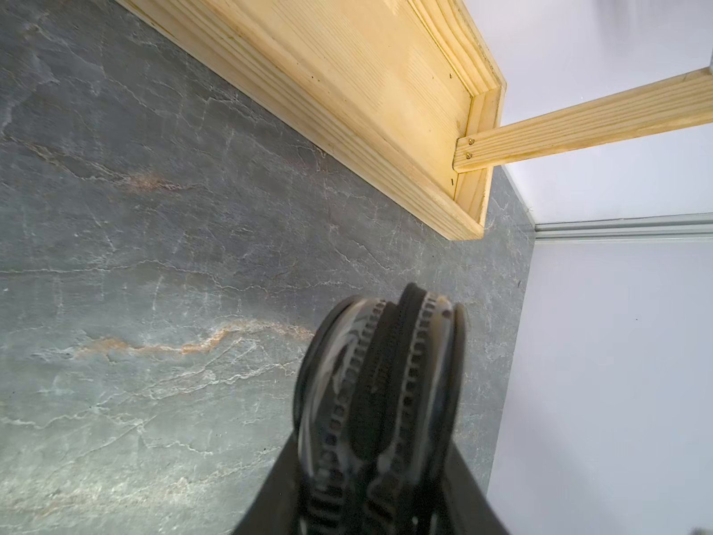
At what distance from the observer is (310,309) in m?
0.289

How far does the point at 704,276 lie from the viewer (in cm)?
53.1

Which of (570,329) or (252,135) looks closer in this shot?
(252,135)

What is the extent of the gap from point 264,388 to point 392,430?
0.736 feet

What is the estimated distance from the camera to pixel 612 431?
52.9cm

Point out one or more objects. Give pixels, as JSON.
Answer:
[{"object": "pouch", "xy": [380, 370]}]

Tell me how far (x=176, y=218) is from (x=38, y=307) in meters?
0.085

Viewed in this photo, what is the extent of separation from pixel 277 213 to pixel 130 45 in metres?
0.136

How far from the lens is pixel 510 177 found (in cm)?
61.2

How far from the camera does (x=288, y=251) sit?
0.271 metres

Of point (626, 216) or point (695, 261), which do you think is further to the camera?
point (626, 216)

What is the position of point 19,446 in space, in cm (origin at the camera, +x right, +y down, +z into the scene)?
(-18.3, 9.1, 16.7)

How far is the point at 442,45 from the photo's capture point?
0.402 metres

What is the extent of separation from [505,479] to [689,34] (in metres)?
0.704

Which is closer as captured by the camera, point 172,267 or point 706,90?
point 172,267

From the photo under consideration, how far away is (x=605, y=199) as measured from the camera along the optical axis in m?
0.603

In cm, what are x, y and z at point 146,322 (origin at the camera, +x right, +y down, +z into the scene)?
(-13.9, 3.4, 20.2)

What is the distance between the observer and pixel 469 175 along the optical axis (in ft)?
1.423
